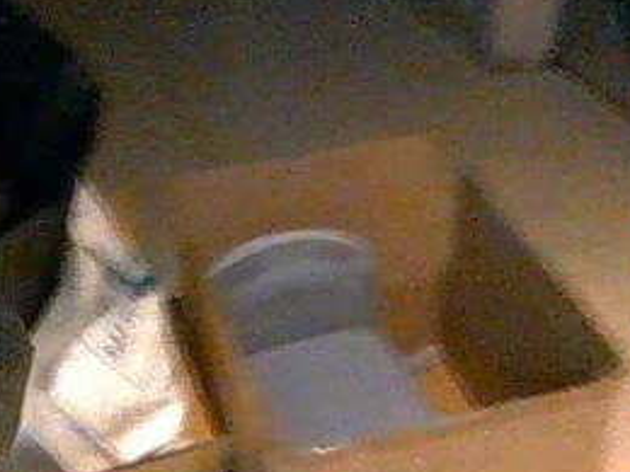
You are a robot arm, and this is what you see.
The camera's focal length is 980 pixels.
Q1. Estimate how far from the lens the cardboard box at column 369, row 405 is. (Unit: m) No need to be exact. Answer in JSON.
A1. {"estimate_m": 0.90}

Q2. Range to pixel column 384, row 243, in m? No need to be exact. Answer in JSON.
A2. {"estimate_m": 1.02}

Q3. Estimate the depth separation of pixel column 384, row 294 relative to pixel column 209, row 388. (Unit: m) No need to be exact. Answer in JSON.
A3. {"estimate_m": 0.16}

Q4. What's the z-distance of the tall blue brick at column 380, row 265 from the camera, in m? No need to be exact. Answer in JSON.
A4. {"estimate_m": null}

